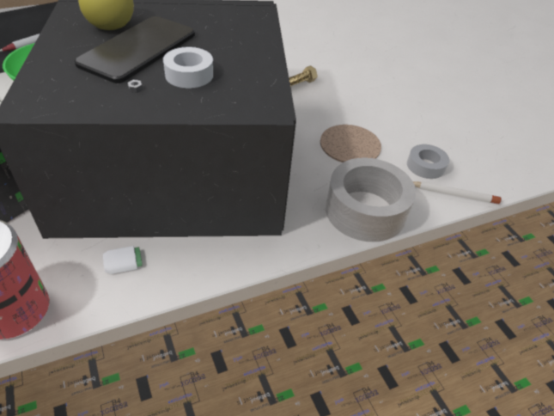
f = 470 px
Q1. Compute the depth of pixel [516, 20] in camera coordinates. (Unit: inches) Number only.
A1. 43.2

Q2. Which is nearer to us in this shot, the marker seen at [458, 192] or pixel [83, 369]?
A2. marker seen at [458, 192]

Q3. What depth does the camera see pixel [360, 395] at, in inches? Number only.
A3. 50.3

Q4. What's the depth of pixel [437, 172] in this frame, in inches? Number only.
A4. 26.9

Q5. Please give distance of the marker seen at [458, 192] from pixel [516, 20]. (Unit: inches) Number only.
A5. 26.0

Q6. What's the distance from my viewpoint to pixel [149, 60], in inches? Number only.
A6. 21.0

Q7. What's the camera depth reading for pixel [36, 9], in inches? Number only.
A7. 38.4

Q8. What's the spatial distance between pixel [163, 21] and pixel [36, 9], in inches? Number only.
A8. 21.5

